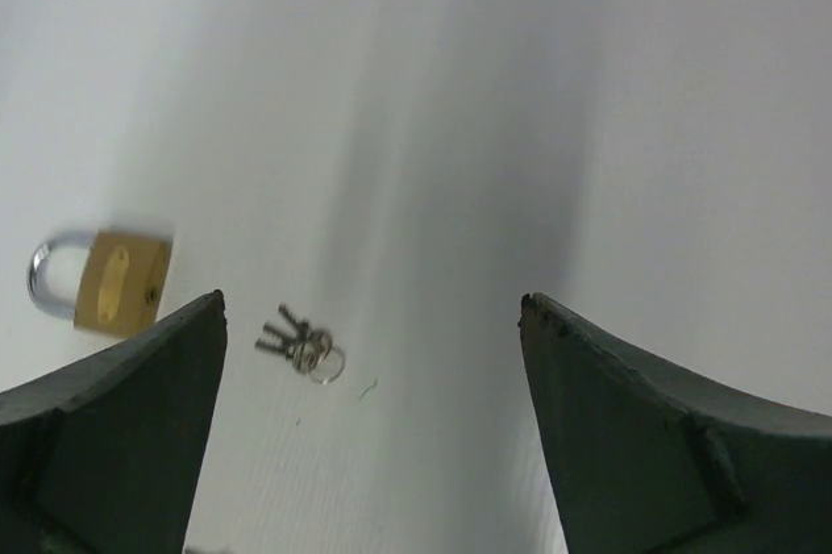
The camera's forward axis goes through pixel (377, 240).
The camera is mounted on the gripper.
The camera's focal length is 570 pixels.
Query: I need the 3D location of the padlock shackle in the camera's coordinate frame (x forward, y left, z up). What is it in centimetres?
Result: [39.1, 22.7, -4.4]
Query: camera frame is x forward, y left, z up. where is the big padlock, in centimetres?
Result: [36.2, 16.7, -4.3]
